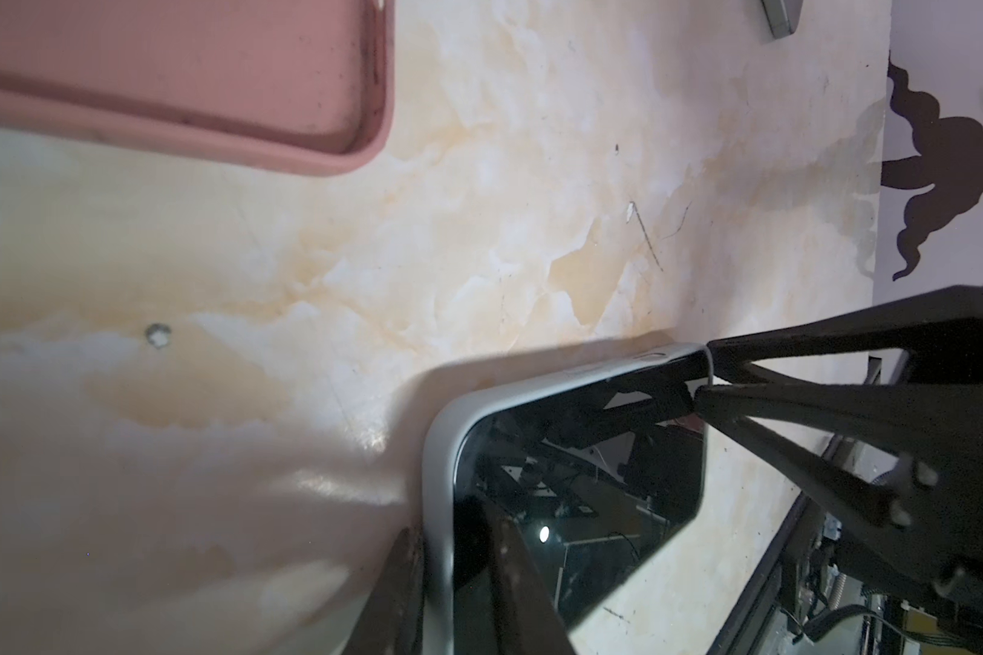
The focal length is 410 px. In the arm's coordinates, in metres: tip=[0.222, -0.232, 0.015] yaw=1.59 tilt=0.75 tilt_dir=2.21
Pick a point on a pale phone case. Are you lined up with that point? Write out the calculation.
Pale phone case: at (435, 476)
Spot straight below the gripper: (451, 553)
Gap right in the picture ≈ -0.006 m
Gap up in the picture ≈ 0.018 m
Picture right, in the arm's axes = (cos(yaw), sin(yaw)) = (cos(1.59), sin(1.59)) = (-0.019, 1.000)
Picture up, in the arm's axes = (-sin(yaw), cos(yaw)) = (-1.000, -0.019)
Move = gap right × picture right + gap up × picture up = -0.006 × (-0.019, 1.000) + 0.018 × (-1.000, -0.019) = (-0.018, -0.006) m
Goal = tip + move = (0.222, -0.232) + (-0.018, -0.006) = (0.204, -0.238) m
Distance to move = √((-0.018)² + (-0.006)²) = 0.019 m
Lined up (within 0.02 m)? 0.019 < 0.02, so yes
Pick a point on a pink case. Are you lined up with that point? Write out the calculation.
Pink case: at (149, 54)
Spot straight below the gripper: (451, 553)
Gap right in the picture ≈ -0.053 m
Gap up in the picture ≈ 0.090 m
Picture right, in the arm's axes = (cos(yaw), sin(yaw)) = (cos(1.59), sin(1.59)) = (-0.019, 1.000)
Picture up, in the arm's axes = (-sin(yaw), cos(yaw)) = (-1.000, -0.019)
Move = gap right × picture right + gap up × picture up = -0.053 × (-0.019, 1.000) + 0.090 × (-1.000, -0.019) = (-0.089, -0.055) m
Goal = tip + move = (0.222, -0.232) + (-0.089, -0.055) = (0.133, -0.287) m
Distance to move = √((-0.089)² + (-0.055)²) = 0.105 m
Lined up (within 0.02 m)? 0.105 ≥ 0.02, so no
